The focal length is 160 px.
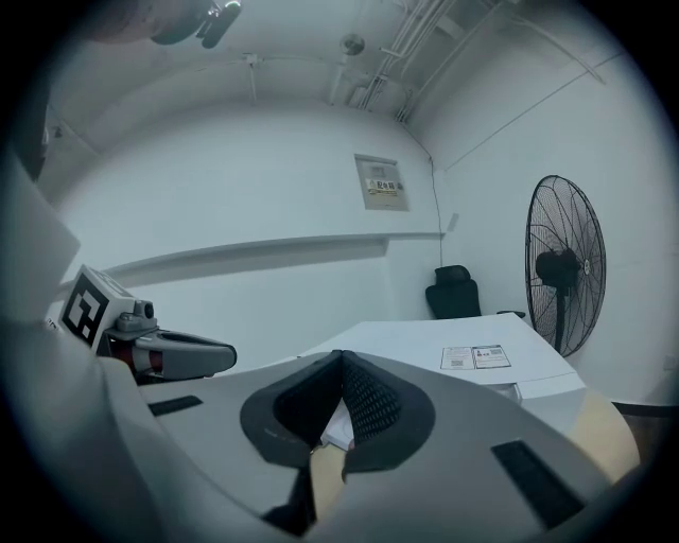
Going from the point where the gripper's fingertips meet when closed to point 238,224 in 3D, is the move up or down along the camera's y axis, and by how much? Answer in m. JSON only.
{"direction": "up", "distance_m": 0.372}

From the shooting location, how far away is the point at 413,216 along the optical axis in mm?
1297

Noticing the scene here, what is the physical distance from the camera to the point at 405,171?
1.35 meters

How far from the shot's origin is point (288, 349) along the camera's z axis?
3.354ft

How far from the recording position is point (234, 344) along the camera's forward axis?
0.92 metres

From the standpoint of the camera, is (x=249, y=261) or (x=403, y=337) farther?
(x=249, y=261)

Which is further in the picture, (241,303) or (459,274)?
(459,274)

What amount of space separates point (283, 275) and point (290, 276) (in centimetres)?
4.5

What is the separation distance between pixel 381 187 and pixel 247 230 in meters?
1.11

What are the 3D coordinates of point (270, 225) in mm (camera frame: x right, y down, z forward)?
(-473, -315, 948)

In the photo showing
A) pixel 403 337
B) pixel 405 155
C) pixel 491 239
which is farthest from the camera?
pixel 405 155

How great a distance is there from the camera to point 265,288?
1.02 meters

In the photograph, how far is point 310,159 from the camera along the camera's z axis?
107.9 cm

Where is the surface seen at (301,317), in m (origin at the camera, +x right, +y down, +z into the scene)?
(-0.293, 0.302, 1.075)

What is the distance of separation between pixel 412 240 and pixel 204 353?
144.5cm

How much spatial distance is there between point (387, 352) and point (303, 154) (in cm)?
140.8

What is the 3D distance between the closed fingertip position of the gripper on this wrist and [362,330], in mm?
365

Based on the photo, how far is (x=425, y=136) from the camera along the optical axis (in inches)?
54.44

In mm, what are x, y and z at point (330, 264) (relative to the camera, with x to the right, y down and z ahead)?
(-99, -72, 1175)

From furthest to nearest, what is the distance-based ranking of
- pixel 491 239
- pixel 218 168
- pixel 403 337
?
pixel 491 239
pixel 218 168
pixel 403 337

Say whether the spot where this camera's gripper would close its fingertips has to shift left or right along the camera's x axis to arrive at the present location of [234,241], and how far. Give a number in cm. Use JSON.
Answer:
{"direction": "left", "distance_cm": 66.7}

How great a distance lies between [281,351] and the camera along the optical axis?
3.308 feet

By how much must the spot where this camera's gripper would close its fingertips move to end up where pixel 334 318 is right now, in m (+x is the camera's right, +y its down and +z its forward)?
(-0.060, 0.271, 1.036)

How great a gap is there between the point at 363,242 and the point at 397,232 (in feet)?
0.93

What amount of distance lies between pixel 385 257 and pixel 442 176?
1083 millimetres

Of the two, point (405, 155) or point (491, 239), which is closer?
point (491, 239)

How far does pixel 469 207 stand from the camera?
45.82 inches
